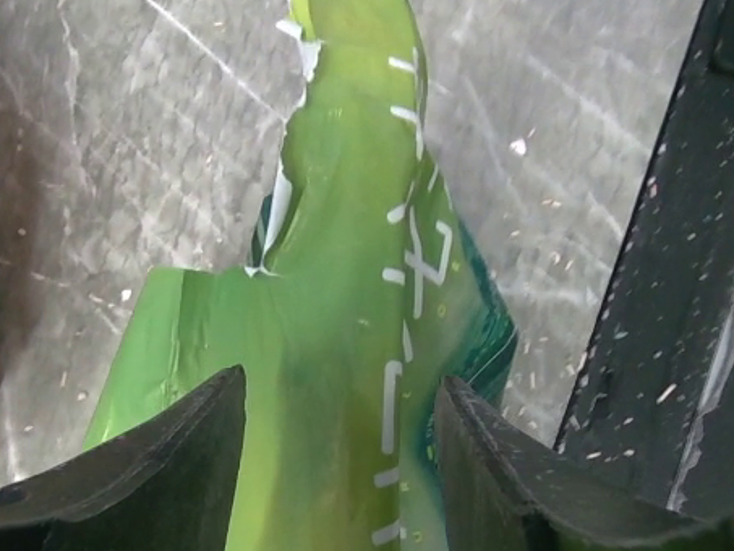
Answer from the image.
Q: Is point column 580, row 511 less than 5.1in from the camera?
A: yes
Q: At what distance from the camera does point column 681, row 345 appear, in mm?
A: about 337mm
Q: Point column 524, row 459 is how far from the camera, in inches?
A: about 3.6in
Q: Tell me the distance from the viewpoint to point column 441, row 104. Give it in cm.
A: about 38.2cm
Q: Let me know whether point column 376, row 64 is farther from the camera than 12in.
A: no
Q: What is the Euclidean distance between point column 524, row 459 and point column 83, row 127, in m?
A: about 0.382m
